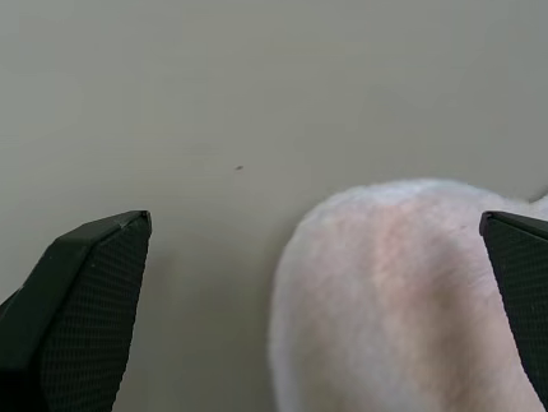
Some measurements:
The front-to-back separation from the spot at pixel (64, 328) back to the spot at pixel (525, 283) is 2.6 cm.
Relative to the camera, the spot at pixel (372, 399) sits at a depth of 12.5 cm.
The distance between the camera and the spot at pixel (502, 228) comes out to 9.9 cm.
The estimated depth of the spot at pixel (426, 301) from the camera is 14.4 cm.
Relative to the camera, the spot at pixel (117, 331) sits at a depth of 8.3 cm.
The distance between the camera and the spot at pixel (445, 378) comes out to 13.2 cm.
